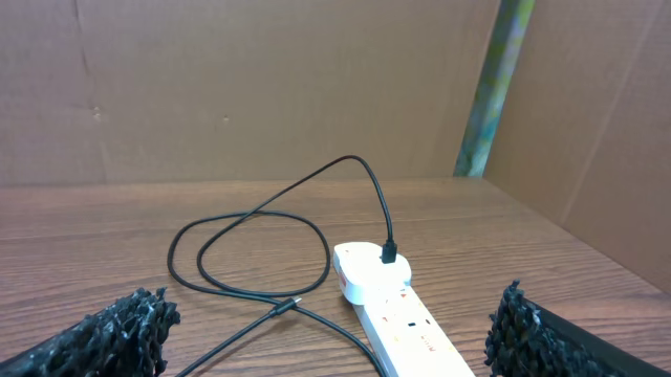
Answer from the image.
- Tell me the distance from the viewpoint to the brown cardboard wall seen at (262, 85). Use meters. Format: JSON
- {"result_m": 0.557}
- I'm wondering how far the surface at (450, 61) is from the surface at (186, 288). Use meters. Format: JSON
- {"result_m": 0.563}
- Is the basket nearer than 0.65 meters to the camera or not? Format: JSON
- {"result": null}
